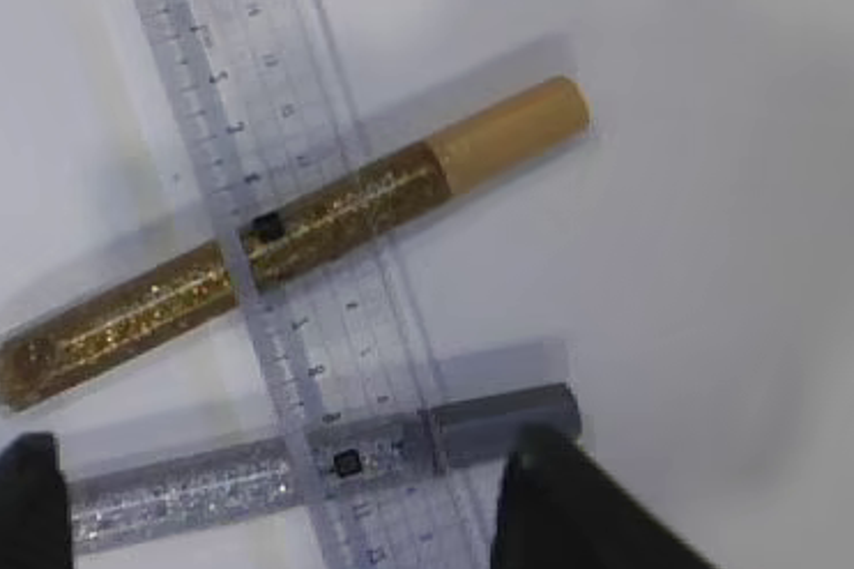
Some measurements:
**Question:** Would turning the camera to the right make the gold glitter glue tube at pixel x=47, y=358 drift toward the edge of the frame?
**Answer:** Yes

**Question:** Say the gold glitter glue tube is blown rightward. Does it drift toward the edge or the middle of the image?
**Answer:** The middle

